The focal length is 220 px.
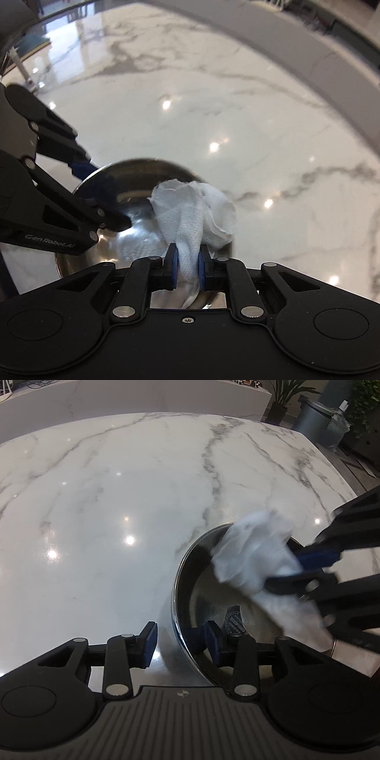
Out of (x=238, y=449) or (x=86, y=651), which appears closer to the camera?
(x=86, y=651)

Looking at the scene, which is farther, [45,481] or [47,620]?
[45,481]

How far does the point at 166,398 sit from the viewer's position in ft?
3.292

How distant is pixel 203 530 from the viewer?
0.236 meters

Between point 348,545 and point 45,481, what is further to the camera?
point 45,481

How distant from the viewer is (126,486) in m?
0.245

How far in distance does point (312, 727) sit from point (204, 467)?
0.316 metres

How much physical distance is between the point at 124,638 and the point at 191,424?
40.8cm

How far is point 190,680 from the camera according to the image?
165 mm

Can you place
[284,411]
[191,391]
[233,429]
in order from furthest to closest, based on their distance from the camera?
[284,411] > [191,391] > [233,429]

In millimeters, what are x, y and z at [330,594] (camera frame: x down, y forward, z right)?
(13, 102, 77)

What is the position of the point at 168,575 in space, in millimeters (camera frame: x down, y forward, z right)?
(5, 203, -20)

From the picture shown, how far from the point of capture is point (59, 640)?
155 millimetres

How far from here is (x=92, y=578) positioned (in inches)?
7.32

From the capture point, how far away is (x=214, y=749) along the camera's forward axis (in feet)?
0.114

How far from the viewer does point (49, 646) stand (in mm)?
150

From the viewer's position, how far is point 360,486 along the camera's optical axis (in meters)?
1.410

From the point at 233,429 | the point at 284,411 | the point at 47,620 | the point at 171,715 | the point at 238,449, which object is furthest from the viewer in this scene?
the point at 284,411

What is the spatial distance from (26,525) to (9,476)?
0.127 meters

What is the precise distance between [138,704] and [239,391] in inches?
63.00

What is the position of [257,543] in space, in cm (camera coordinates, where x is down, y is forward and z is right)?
(-1.7, 14.0, 4.5)

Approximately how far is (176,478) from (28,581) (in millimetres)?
215

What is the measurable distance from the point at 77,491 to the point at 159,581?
0.508ft
